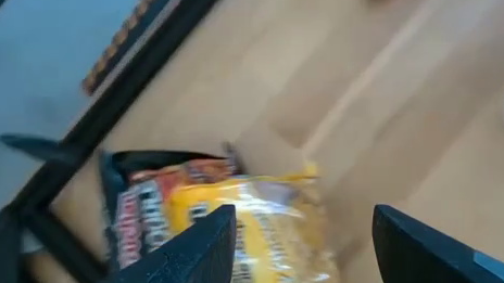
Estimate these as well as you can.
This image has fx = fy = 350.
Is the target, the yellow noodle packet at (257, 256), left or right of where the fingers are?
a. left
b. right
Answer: a
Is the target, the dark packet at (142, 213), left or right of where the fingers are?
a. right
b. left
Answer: b
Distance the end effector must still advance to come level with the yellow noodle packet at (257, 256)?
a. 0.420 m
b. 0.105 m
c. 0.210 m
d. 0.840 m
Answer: b
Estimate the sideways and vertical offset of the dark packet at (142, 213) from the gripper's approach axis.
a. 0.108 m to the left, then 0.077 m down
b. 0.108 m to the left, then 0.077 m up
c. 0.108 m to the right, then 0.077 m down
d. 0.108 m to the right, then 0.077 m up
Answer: a
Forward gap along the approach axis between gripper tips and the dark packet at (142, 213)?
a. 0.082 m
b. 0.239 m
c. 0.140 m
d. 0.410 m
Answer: c
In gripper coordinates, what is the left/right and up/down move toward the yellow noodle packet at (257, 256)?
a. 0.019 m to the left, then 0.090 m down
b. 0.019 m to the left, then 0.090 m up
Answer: a
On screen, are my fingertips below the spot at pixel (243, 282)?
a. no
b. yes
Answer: a
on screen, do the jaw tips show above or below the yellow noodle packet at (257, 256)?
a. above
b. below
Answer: a
